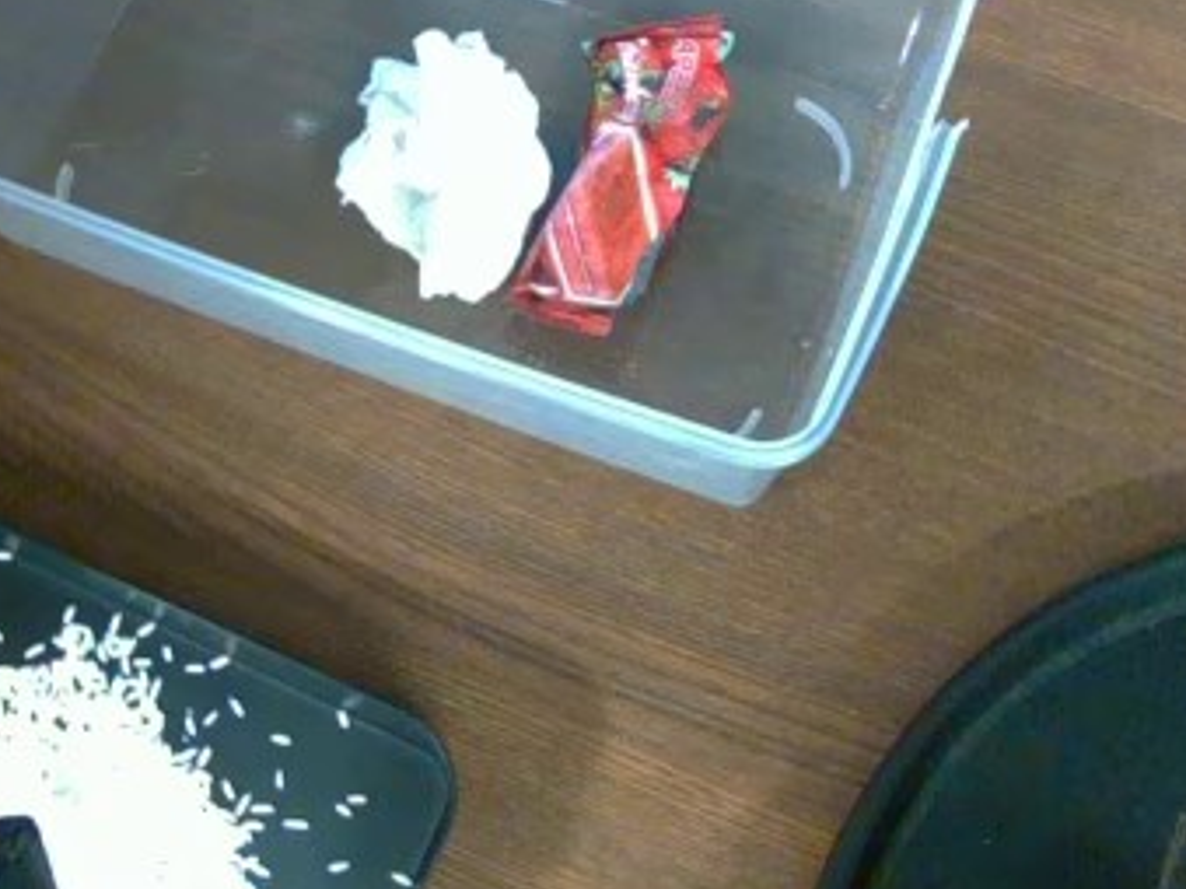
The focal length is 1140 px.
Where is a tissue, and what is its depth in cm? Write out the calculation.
Pixel: (449, 169)
Endpoints: (373, 226), (533, 95)
Apparent size = √((533 - 373)² + (226 - 95)²) = 207 px
Actual size ≈ 6.9 cm
Depth = focal length × actual size / apparent size = 1140 × 6.9 / 207 = 38.0 cm
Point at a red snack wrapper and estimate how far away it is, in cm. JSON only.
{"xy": [659, 64], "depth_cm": 39.4}
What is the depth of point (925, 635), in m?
0.365
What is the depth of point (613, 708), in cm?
36.2
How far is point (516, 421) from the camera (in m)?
0.372
